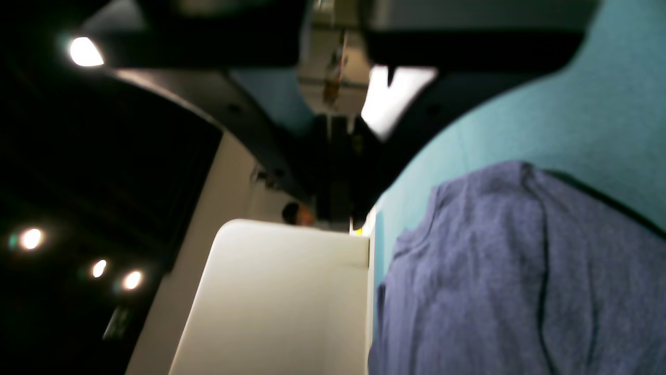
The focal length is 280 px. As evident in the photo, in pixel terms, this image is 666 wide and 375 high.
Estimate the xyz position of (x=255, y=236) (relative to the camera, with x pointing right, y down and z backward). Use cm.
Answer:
(-24.9, 15.5, -88.2)

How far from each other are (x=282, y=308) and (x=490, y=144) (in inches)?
27.08

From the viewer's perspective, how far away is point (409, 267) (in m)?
0.412

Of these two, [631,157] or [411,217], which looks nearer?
[631,157]

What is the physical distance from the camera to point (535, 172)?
0.532 ft

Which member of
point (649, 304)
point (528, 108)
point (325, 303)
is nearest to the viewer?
point (649, 304)

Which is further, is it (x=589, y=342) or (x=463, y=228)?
(x=463, y=228)

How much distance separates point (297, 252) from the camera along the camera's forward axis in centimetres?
85.5

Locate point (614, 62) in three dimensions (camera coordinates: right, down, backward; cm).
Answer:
(13.2, -5.8, -12.8)

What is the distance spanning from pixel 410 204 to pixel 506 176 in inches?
10.15

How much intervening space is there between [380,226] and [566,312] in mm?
556

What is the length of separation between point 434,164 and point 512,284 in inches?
7.83

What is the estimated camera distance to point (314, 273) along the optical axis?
32.17 inches

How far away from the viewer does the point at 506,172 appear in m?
0.191

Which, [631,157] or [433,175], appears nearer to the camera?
[631,157]

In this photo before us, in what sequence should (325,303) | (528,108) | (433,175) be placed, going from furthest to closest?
(325,303), (433,175), (528,108)

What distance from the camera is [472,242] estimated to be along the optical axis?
9.34 inches

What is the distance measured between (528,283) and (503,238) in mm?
35

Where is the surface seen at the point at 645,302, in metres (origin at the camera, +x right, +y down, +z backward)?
(0.119, 0.044, -0.102)

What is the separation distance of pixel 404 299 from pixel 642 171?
1.180ft

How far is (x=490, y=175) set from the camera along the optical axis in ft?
0.690

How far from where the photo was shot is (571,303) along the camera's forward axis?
0.454 ft

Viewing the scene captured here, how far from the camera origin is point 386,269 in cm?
57.5
